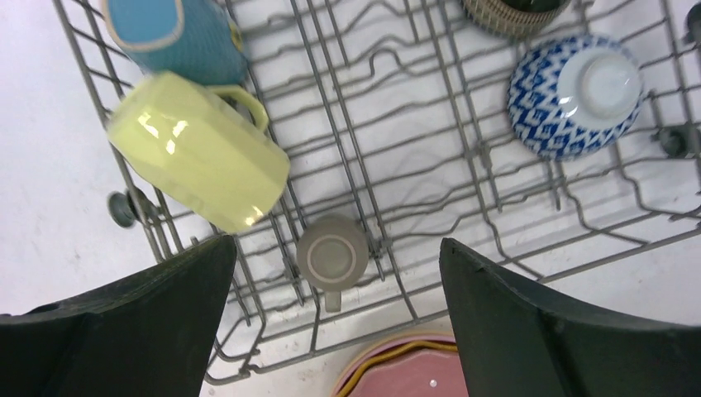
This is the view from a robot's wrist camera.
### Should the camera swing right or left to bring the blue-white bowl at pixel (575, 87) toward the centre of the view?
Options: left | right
right

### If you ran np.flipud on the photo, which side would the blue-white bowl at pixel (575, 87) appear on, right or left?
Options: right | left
right

